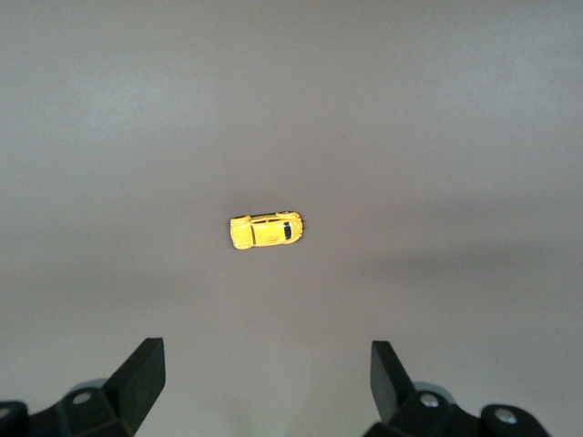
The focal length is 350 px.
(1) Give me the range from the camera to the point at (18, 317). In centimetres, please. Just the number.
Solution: 58.4
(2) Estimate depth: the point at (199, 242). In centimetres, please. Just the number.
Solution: 54.5
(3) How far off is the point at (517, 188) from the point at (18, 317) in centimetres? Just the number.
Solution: 81.6
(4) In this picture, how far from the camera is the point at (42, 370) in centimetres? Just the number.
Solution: 60.6
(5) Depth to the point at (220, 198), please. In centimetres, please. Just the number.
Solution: 52.9
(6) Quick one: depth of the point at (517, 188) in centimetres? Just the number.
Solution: 50.7
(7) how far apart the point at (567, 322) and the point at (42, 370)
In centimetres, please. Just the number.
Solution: 87.4
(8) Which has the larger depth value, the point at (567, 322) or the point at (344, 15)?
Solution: point at (567, 322)
